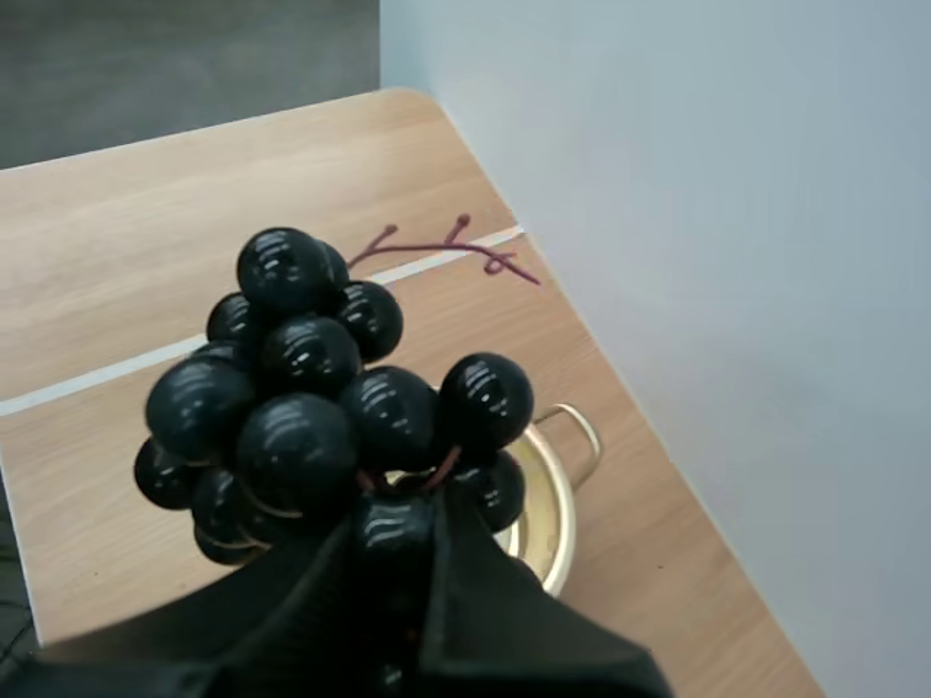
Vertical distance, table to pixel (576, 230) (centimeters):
6.1
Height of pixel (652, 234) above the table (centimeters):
12.6
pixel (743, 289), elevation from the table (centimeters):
16.2
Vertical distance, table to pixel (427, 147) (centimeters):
0.0
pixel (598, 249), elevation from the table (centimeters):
7.0
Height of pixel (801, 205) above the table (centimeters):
22.8
